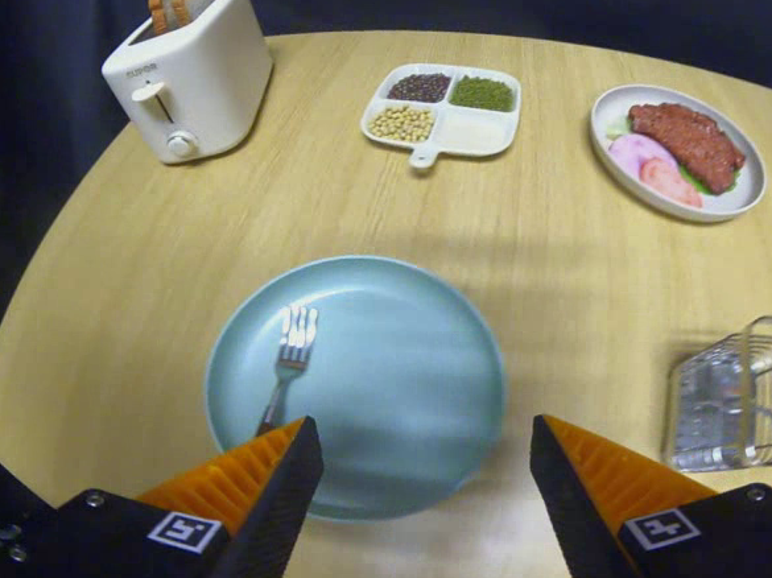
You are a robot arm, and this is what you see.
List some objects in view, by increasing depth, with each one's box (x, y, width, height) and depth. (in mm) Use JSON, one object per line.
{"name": "light blue plate", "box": [205, 256, 302, 264], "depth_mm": 278}
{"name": "silver fork", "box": [256, 305, 62, 130], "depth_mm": 298}
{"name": "brown meat", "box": [628, 104, 116, 89], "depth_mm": 371}
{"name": "white divided dish", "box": [360, 63, 163, 107], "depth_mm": 406}
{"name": "white divided dish", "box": [590, 84, 177, 138], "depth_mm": 414}

